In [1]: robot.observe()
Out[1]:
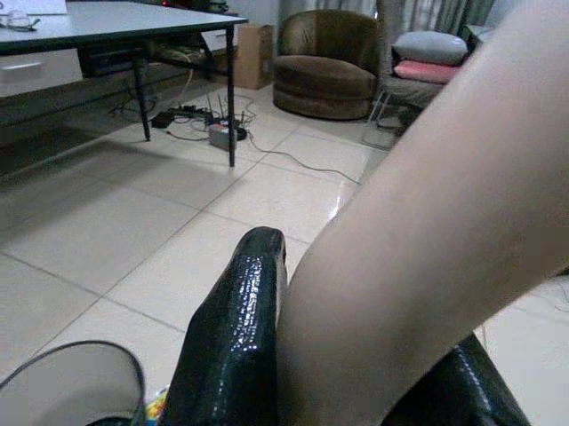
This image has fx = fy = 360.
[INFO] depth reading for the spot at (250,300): 2.5 in
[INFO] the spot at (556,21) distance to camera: 2.7 in
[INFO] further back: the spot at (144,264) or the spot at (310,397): the spot at (144,264)
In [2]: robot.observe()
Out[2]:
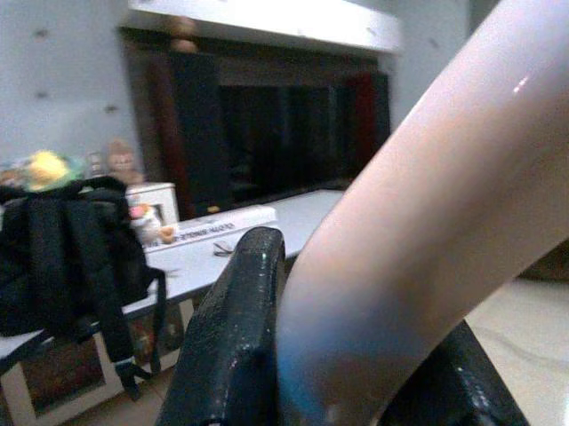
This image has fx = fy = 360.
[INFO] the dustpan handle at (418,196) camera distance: 2.9 in
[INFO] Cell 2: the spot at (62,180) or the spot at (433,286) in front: the spot at (433,286)
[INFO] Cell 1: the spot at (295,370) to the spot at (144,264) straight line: 44.7 in
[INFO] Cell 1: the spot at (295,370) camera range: 2.4 in
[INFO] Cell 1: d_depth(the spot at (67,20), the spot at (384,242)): 37.6 in
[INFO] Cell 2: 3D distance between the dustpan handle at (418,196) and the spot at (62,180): 26.8 in
